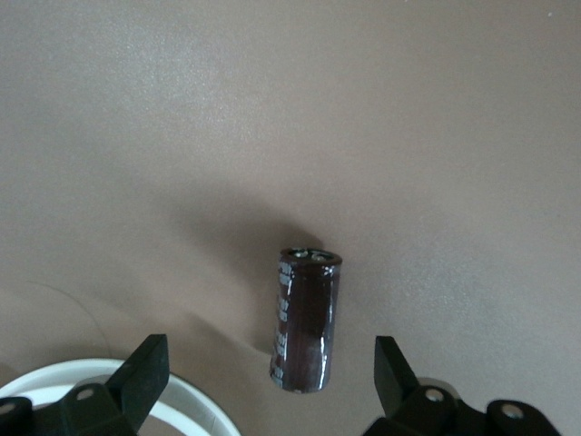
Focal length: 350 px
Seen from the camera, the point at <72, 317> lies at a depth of 17.7 cm.
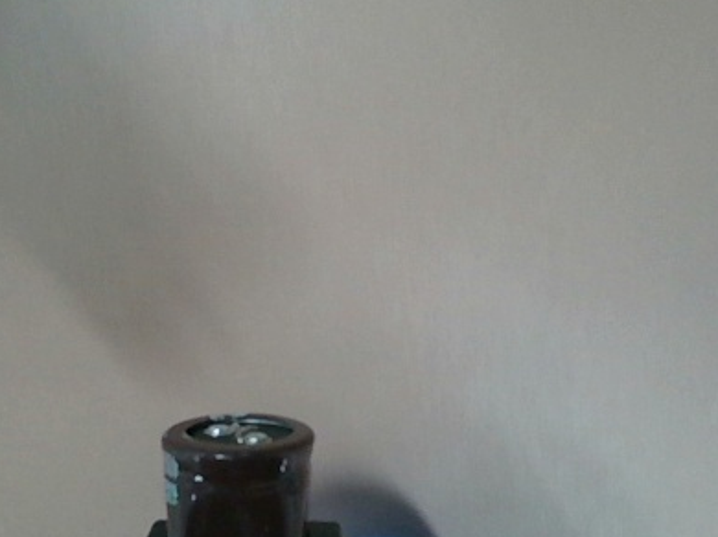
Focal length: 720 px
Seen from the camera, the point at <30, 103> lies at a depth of 23.9 cm.
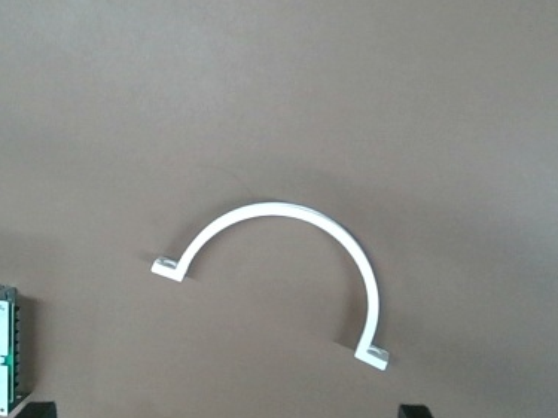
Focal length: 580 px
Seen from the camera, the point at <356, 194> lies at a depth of 45.3 cm.
